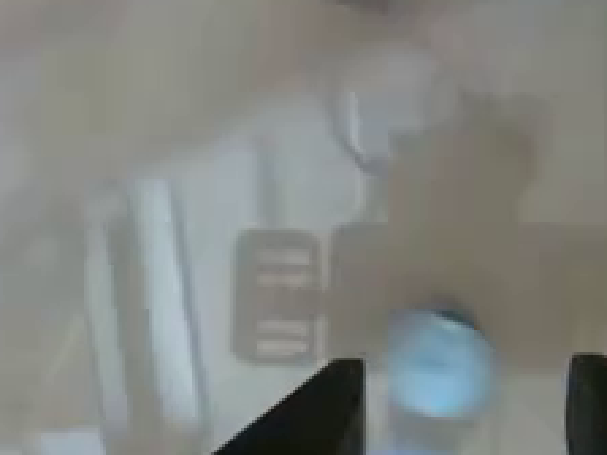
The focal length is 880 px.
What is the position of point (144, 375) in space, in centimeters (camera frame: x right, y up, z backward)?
(-3.7, -3.6, -21.5)

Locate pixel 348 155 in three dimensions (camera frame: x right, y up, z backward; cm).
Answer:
(1.1, 1.7, -20.8)

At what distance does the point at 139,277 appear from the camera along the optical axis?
0.705 feet

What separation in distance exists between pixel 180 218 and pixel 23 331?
0.155 ft

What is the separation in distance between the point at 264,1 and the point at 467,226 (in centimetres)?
7.1

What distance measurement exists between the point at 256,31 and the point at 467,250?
0.072 m

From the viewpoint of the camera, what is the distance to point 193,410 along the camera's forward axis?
214 mm

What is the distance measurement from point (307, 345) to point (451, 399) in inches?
1.43

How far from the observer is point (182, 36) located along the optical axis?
0.697 feet

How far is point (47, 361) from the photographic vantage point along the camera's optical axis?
0.218m

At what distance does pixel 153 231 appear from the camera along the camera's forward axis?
0.703ft

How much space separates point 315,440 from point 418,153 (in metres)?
0.135

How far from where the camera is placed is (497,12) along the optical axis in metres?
0.203

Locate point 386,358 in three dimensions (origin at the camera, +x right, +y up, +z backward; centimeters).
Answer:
(2.0, -3.1, -20.8)

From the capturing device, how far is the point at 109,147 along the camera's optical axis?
0.215 m

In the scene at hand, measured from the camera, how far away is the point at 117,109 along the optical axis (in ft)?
0.704

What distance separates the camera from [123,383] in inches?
8.50
